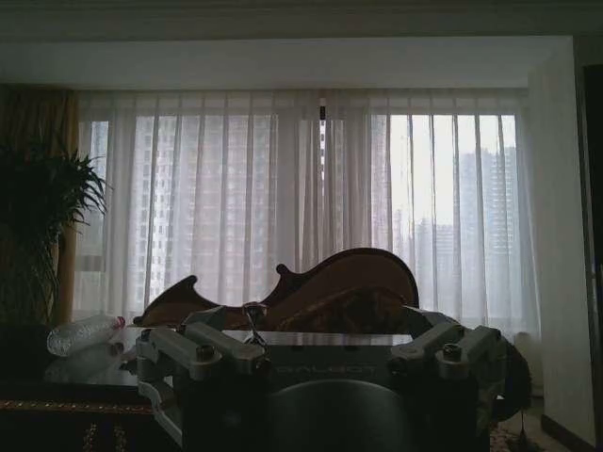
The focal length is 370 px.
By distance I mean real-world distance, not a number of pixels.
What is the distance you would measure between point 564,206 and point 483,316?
1.039m

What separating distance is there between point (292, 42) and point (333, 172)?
105.7cm

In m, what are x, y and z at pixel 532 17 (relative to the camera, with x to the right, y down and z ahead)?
(1.276, -1.145, 1.986)

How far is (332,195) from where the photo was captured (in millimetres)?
2875

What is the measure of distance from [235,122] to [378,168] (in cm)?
118.9

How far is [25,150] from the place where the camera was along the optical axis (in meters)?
2.164

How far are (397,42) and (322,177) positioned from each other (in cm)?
110.6

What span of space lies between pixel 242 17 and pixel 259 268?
1682 millimetres

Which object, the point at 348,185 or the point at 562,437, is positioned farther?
the point at 348,185

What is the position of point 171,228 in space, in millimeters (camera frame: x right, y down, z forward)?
(-979, 1, 2875)

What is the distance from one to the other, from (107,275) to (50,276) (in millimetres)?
653

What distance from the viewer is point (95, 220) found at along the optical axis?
292.2cm

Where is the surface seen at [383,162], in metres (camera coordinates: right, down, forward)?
(0.676, -0.515, 2.886)

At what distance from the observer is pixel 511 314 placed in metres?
2.727

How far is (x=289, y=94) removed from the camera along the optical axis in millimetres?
2945

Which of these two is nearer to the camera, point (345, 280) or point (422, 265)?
point (345, 280)

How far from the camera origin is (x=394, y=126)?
2.912 metres

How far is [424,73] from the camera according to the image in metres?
2.487

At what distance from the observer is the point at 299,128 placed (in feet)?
9.580

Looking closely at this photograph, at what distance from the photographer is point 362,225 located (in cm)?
285.1

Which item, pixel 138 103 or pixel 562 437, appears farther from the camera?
pixel 138 103
